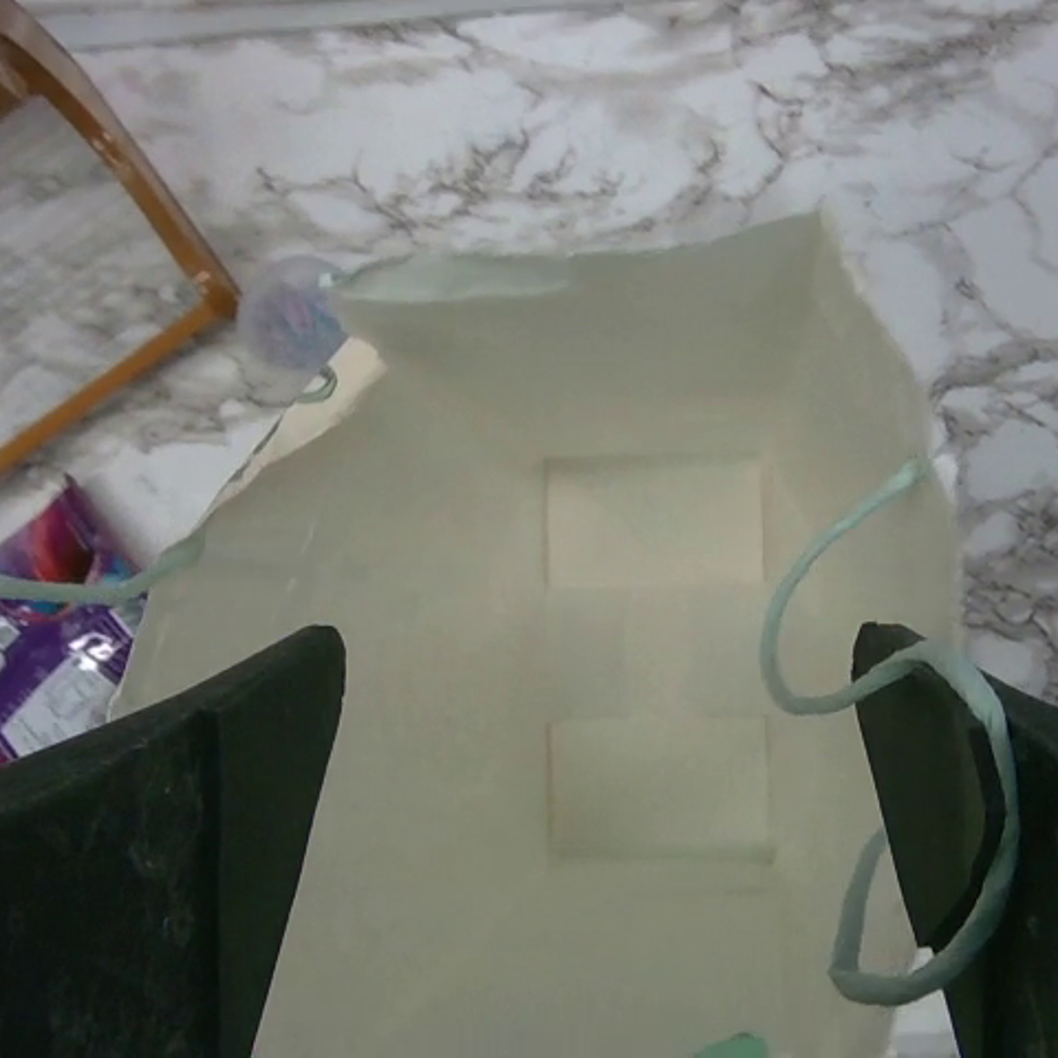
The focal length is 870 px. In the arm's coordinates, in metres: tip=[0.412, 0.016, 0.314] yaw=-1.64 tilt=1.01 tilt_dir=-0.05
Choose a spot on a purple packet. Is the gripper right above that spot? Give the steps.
Purple packet: at (23, 673)
Spot straight below the gripper: (634, 646)
Error right in the image ≈ -0.293 m
Error up in the image ≈ -0.011 m
Image right, in the arm's axes = (cos(yaw), sin(yaw)) = (cos(-1.64), sin(-1.64)) = (-0.069, -0.998)
Image up, in the arm's axes = (-sin(yaw), cos(yaw)) = (0.998, -0.069)
Move = error right × image right + error up × image up = -0.293 × (-0.069, -0.998) + (-0.011) × (0.998, -0.069) = (0.009, 0.293) m
Target = tip + move = (0.412, 0.016) + (0.009, 0.293) = (0.421, 0.309) m
Distance to move = √(0.009² + 0.293²) = 0.293 m
Lined up (within 0.02 m)? 0.293 ≥ 0.02, so no
